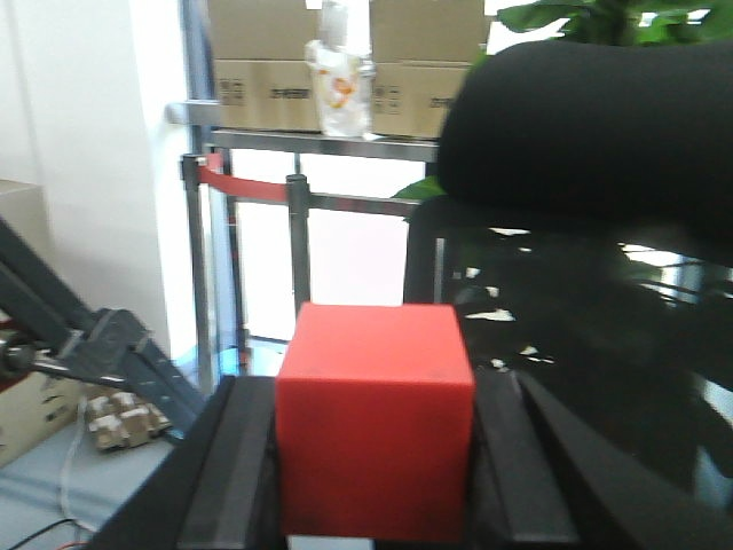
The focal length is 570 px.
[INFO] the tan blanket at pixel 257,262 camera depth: not in this picture
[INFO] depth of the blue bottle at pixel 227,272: not found
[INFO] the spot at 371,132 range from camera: 127 cm
